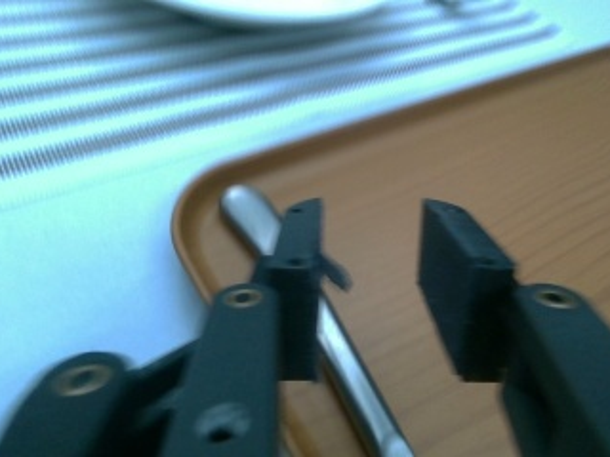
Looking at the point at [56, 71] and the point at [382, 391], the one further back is the point at [56, 71].
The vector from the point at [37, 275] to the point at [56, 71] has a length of 11.9 cm.
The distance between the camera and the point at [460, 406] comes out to 13.0 cm.
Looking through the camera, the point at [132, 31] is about 24.2 cm away.
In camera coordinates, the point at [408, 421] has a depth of 12.6 cm.
